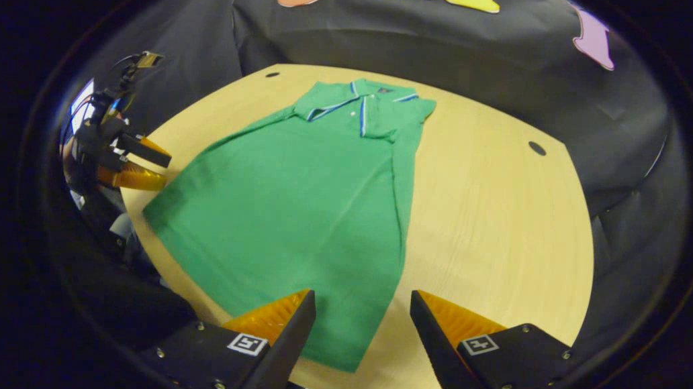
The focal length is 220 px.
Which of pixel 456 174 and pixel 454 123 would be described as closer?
pixel 456 174

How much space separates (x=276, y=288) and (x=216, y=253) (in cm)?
8.9

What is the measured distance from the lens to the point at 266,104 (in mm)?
454

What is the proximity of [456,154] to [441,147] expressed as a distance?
31mm

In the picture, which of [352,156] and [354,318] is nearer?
[354,318]

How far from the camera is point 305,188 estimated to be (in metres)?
0.274

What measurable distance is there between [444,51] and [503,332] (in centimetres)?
68.3

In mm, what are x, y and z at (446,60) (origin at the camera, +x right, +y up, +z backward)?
(277, 442, -453)

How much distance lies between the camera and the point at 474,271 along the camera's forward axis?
7.68 inches

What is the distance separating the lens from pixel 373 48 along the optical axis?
533 millimetres

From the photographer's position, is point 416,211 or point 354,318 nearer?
point 354,318

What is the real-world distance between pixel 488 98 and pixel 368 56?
410 mm

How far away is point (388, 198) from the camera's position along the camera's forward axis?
26.3cm

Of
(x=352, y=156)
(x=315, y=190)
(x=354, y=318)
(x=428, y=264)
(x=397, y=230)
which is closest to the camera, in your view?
(x=354, y=318)

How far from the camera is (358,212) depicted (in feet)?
0.818

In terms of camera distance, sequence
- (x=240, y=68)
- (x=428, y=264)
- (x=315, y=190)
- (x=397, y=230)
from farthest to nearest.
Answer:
1. (x=240, y=68)
2. (x=315, y=190)
3. (x=397, y=230)
4. (x=428, y=264)

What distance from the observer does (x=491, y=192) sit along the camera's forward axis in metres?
0.273

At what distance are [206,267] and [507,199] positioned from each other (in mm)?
427

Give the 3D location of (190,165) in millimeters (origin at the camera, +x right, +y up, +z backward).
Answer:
(-286, 60, -312)

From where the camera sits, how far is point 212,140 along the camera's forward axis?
0.364 m

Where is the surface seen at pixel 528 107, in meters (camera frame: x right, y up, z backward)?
(0.530, 0.302, -0.410)

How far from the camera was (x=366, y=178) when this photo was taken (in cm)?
28.5
